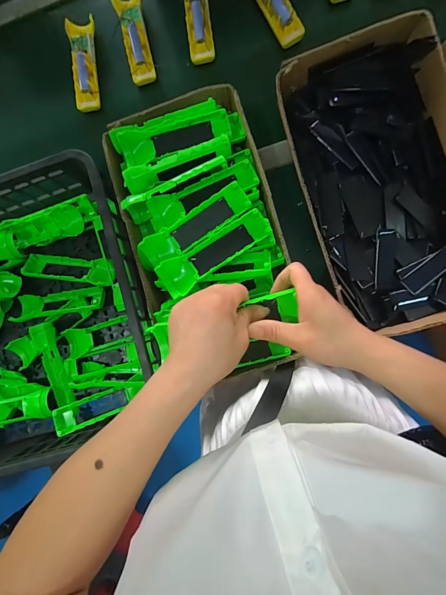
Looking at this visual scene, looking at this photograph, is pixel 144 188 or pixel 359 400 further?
pixel 144 188

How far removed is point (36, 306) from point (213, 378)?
0.442 m

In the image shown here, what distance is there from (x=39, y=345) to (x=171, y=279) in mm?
295

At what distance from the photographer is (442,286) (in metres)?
0.436

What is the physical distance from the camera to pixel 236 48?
0.547 metres

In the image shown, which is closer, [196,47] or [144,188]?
[144,188]

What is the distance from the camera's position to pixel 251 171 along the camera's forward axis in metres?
0.450

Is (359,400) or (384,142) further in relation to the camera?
(384,142)

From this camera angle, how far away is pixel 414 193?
0.455 metres

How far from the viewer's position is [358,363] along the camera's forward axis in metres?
0.276

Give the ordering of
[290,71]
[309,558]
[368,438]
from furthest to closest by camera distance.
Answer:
1. [290,71]
2. [368,438]
3. [309,558]

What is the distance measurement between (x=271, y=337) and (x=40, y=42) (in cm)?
92.4

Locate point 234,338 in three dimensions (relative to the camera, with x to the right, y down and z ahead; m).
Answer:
(0.010, 0.037, 0.273)

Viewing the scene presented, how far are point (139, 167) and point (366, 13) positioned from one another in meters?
0.502

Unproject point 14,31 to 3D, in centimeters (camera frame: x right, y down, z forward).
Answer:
(-46.6, -59.5, 67.4)

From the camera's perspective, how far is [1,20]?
607 millimetres

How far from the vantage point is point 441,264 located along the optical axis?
44.2cm

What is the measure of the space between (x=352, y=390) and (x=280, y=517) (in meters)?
0.225

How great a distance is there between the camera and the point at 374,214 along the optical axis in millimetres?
460

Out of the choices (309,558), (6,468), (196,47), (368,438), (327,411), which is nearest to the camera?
(309,558)

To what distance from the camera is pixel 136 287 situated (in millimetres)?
457

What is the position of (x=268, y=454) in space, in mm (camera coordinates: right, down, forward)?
(33, 112, 214)

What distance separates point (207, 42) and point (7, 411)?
2.450 ft
